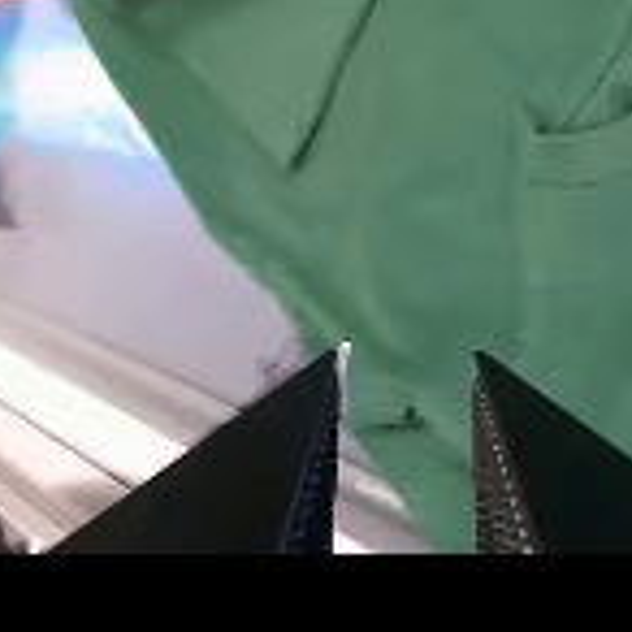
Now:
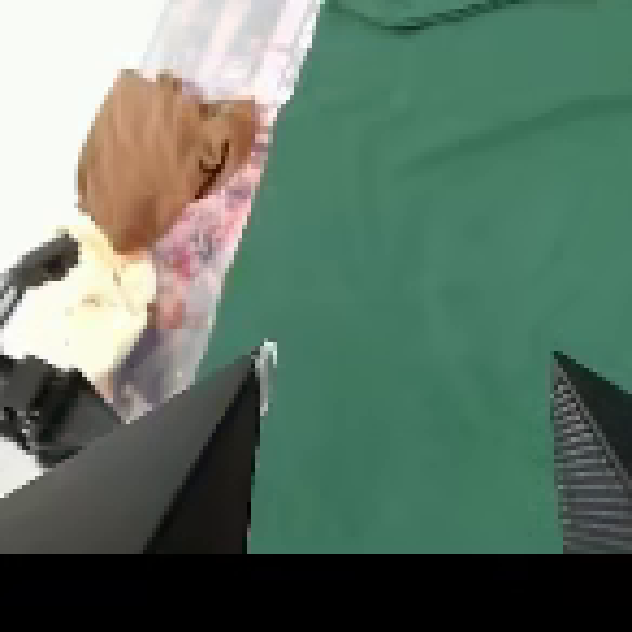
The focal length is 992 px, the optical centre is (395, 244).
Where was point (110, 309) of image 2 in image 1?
out of view
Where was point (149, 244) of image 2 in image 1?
out of view
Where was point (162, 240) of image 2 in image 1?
out of view
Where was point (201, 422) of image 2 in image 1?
on the gripper
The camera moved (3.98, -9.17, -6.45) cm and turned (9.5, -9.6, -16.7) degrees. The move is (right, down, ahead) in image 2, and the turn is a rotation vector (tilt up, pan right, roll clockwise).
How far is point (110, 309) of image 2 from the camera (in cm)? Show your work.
Match in image 1: out of view, so can't triangulate
Depth by eye: about 91.3 cm
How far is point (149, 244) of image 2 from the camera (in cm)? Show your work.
Match in image 1: out of view, so can't triangulate
Depth by eye: about 95.8 cm
